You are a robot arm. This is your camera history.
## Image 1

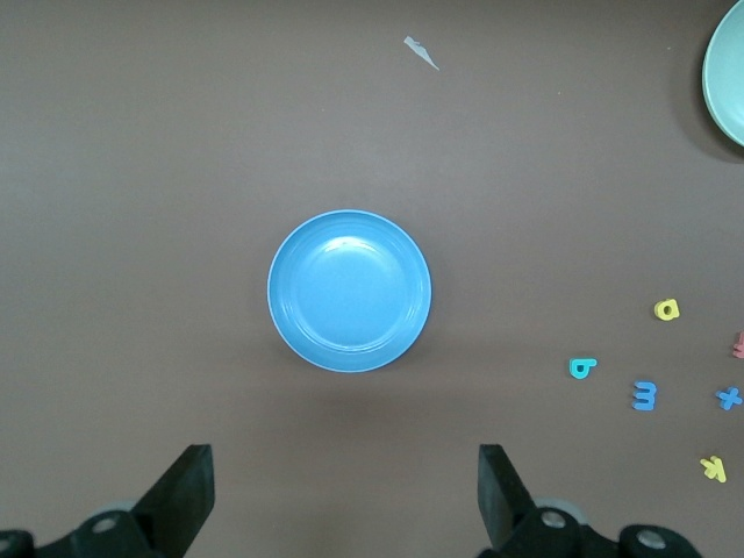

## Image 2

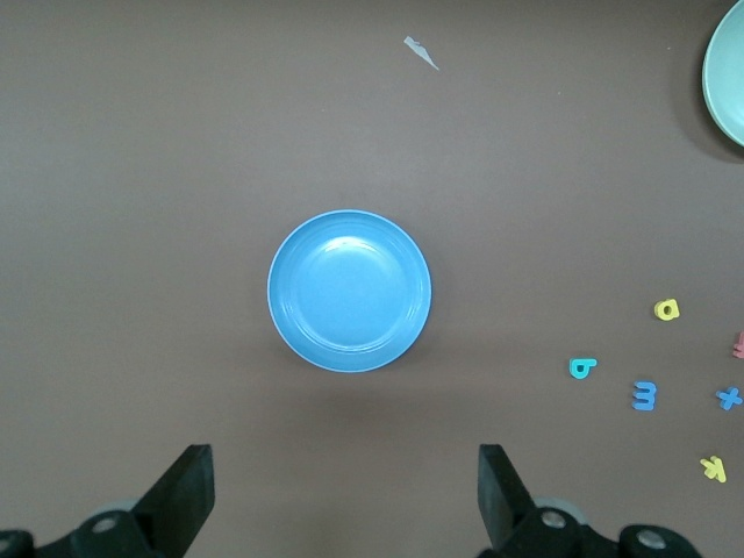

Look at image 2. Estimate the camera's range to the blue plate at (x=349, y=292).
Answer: 56.1cm.
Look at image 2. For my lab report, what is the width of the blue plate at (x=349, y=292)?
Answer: 19.8cm.
